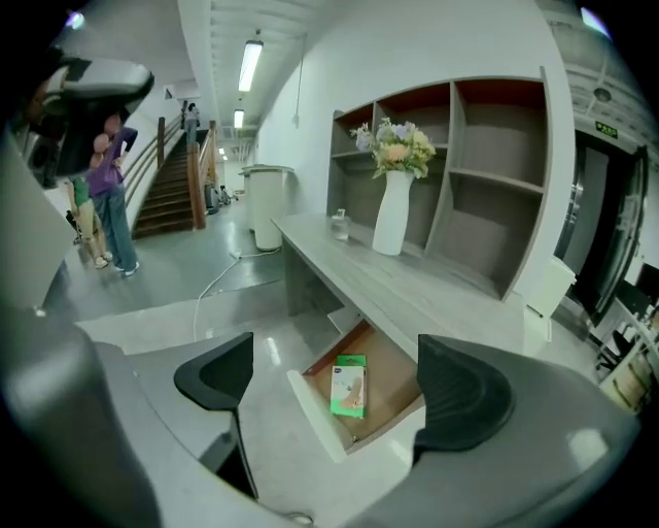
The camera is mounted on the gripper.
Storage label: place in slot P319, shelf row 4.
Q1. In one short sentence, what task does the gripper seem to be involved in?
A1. It seems to be putting an item into an open drawer or taking one out.

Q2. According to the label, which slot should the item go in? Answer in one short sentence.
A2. The item should go in slot P319.

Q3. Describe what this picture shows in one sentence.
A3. A wide-angle view past two dark gripper fingers shows a gray counter with a vase of flowers, shelves behind it, an open drawer holding a green and white package, and people near a staircase in the background.

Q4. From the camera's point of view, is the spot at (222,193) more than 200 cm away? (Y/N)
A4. Y.

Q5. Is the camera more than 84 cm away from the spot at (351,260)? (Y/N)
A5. N.

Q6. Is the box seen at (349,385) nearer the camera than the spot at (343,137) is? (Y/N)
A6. Y.

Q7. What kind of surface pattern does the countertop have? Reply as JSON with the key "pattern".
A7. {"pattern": "faint streaky grain"}

